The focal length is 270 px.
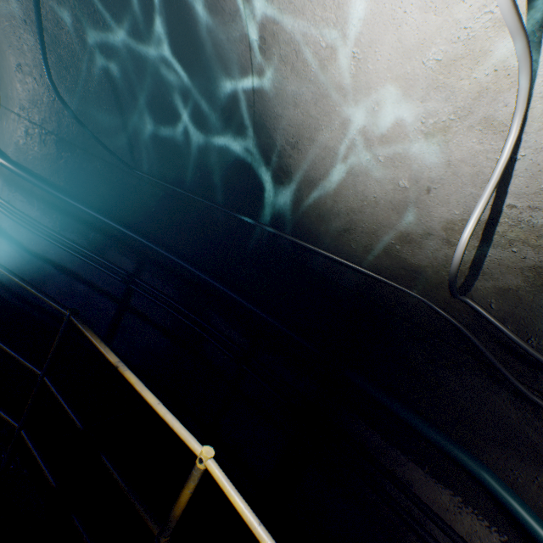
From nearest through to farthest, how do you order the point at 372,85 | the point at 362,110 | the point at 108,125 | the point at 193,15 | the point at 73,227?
the point at 372,85, the point at 362,110, the point at 193,15, the point at 108,125, the point at 73,227

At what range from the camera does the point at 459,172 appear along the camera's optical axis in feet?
5.37

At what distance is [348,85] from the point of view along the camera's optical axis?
1.76 metres

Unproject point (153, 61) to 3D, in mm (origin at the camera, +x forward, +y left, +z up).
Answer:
(2479, 1080, 1917)

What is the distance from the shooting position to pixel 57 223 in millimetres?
3428

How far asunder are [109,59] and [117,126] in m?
0.60

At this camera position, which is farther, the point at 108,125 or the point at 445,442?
the point at 108,125

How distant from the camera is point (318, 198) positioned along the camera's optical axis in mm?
2330

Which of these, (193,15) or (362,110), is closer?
(362,110)

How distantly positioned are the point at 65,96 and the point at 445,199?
13.0 feet

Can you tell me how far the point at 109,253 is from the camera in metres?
3.38

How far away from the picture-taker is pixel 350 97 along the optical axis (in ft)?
5.90

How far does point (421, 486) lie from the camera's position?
1965 mm

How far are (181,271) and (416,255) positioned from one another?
2.43 meters

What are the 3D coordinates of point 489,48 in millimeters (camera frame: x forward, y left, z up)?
(1262, -1011, 1035)

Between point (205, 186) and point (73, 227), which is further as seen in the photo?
point (73, 227)

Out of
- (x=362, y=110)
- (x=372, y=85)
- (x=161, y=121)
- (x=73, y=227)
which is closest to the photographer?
(x=372, y=85)

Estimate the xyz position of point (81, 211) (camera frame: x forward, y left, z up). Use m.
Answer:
(3.28, 2.29, 0.72)

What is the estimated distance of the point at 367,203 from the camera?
2.10 m

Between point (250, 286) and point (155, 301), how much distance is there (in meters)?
1.20

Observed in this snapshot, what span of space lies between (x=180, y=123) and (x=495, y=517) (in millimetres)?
3973

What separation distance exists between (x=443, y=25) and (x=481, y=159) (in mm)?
696

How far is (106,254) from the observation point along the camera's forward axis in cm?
340
